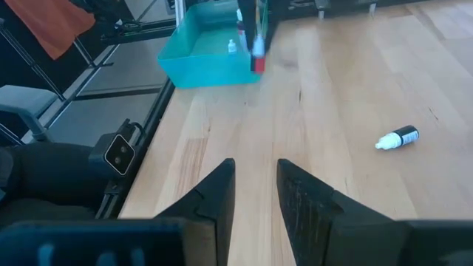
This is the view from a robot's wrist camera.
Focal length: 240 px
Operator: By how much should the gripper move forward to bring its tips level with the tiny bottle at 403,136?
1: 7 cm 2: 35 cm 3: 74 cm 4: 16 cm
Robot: 4
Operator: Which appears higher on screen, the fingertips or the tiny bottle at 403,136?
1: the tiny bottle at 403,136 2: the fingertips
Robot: 1
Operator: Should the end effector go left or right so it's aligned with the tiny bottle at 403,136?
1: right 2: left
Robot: 1
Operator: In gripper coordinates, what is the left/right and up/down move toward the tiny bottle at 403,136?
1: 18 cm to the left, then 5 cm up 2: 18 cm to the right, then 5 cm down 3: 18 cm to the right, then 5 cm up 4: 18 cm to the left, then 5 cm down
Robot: 2
